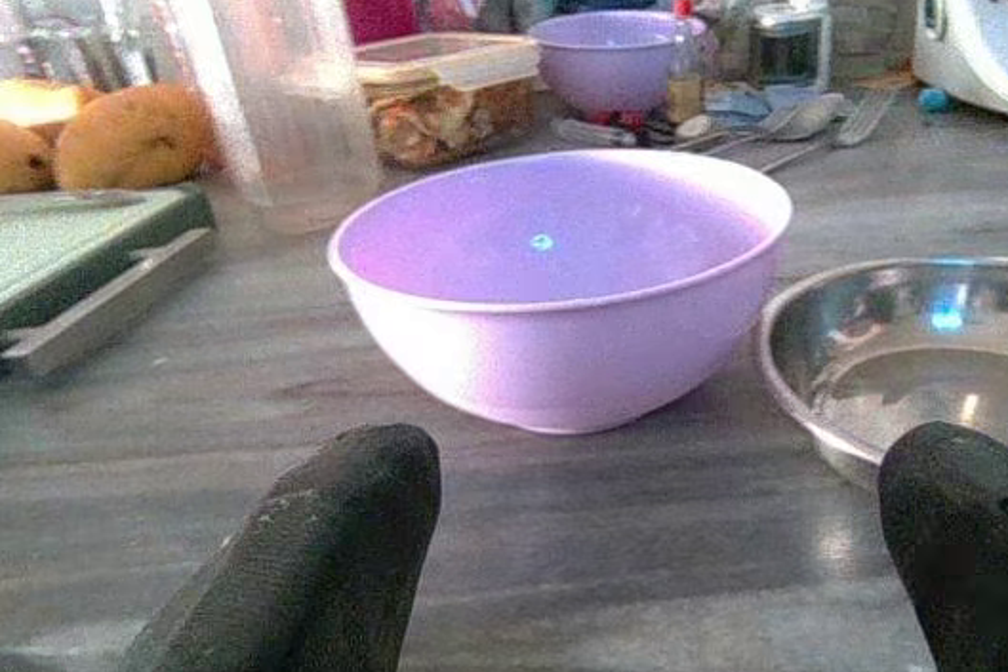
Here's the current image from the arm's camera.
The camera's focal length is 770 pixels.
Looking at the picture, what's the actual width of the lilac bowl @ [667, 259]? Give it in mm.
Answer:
I'd estimate 114 millimeters.
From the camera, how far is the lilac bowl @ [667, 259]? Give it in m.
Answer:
Maybe 0.279 meters.
